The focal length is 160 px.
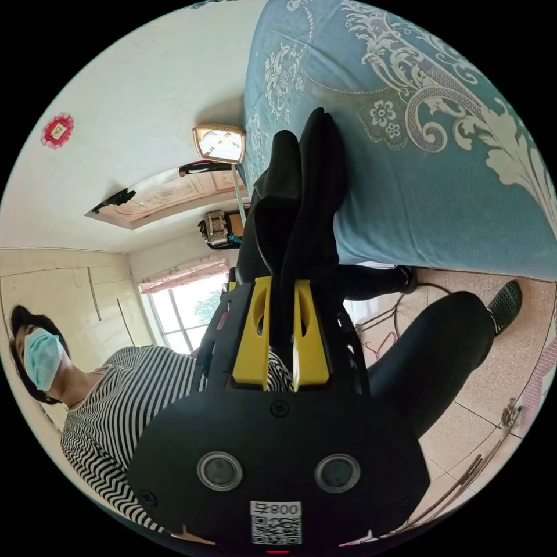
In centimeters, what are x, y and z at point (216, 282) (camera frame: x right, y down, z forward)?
(-181.0, 10.9, 453.8)

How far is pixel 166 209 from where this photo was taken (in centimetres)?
261.2

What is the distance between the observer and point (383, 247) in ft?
0.809

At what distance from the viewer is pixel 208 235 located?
3.207m

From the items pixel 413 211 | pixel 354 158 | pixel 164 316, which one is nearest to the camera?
pixel 413 211

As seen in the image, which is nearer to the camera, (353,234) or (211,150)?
(353,234)

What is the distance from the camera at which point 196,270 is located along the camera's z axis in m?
4.172

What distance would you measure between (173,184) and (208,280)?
9.846 ft

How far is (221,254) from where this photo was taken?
421.2cm

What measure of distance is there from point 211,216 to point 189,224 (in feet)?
2.781

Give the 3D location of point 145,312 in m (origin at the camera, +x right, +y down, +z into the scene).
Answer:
(-4.140, 1.006, 4.000)

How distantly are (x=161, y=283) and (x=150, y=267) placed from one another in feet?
1.902

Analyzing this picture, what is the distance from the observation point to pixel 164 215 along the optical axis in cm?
263.2

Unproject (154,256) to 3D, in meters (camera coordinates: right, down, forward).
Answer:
(-3.504, -0.650, 3.824)

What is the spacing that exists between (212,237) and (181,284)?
6.356 feet

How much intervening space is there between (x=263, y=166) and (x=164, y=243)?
167.91 inches

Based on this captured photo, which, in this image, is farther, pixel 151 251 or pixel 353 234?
pixel 151 251

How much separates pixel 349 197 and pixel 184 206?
132.33 inches

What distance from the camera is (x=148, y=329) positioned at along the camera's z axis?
13.428 ft

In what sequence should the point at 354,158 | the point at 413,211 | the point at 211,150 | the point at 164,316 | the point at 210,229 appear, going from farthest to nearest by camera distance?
the point at 164,316, the point at 210,229, the point at 211,150, the point at 354,158, the point at 413,211

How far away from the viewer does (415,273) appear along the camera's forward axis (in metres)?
0.768

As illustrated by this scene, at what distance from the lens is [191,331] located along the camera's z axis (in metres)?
4.691

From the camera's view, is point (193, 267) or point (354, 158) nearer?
point (354, 158)
